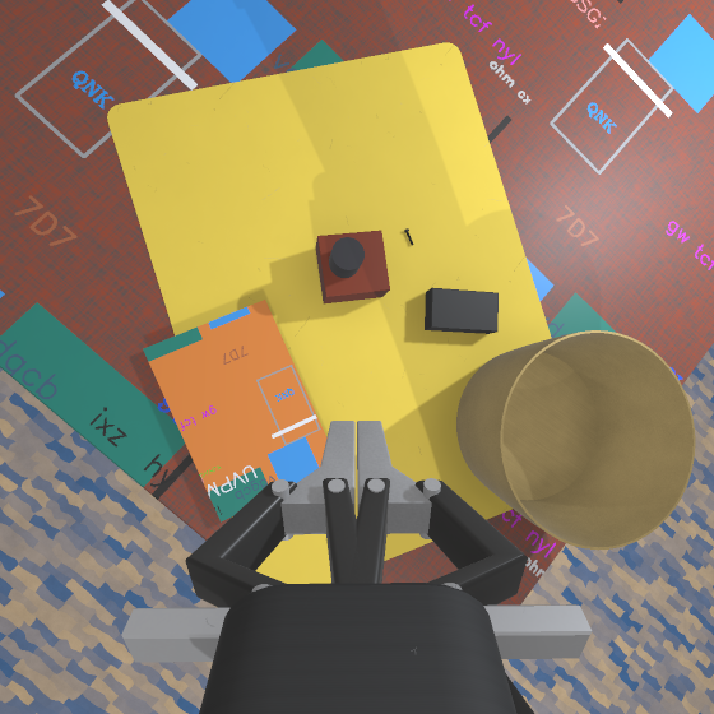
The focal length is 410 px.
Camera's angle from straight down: 9 degrees
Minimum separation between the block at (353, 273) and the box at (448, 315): 5 centimeters
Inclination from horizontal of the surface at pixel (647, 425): 86 degrees
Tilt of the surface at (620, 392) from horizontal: 85 degrees
